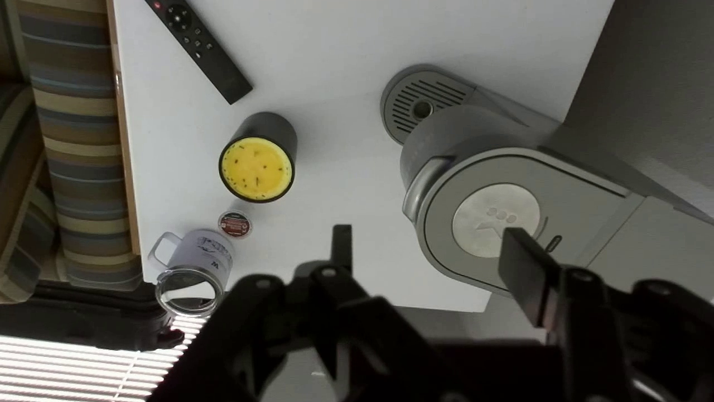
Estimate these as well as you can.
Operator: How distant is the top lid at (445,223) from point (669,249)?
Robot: Looks like 0.184 m.
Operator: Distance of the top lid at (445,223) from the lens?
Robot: Roughly 0.295 m.
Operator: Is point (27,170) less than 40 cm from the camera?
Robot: No
